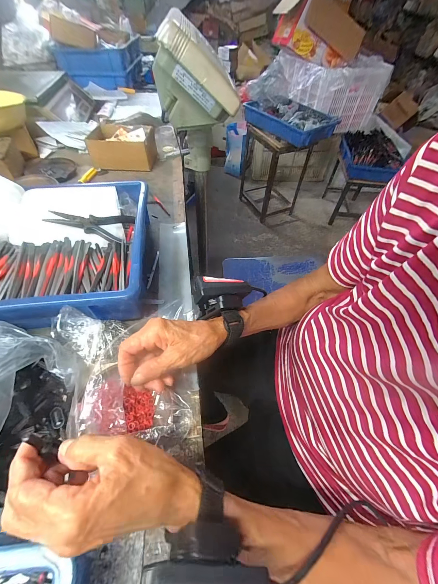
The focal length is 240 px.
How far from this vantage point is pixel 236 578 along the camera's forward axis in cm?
14.2

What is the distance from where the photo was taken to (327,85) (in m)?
1.247

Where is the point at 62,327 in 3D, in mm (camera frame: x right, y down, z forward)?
(-197, 45, 301)

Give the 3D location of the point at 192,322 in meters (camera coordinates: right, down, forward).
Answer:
(-0.030, 0.034, 0.268)

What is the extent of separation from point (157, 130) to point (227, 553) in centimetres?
85.9

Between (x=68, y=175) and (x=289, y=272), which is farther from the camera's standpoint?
(x=289, y=272)

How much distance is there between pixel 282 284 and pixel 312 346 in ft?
2.635

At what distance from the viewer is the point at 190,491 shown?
0.175 metres

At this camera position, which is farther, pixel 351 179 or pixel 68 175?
pixel 351 179

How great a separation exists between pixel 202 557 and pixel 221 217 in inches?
59.91

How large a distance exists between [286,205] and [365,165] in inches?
18.07

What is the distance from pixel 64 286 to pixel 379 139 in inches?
62.94

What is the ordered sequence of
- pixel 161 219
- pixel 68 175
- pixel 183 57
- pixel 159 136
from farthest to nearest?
1. pixel 159 136
2. pixel 68 175
3. pixel 161 219
4. pixel 183 57

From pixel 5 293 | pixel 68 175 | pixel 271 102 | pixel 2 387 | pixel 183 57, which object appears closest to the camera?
pixel 2 387

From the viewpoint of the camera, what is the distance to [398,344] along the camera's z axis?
0.711 ft

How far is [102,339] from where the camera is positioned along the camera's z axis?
31.5 cm

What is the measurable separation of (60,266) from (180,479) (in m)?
0.314

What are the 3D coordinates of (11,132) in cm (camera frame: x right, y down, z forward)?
(-51.3, -39.4, 59.3)

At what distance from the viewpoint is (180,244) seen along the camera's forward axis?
45.9 cm

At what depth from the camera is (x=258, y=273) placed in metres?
1.105

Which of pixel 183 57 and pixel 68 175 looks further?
pixel 68 175

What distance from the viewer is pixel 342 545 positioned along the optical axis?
0.188m

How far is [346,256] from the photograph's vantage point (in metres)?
0.298
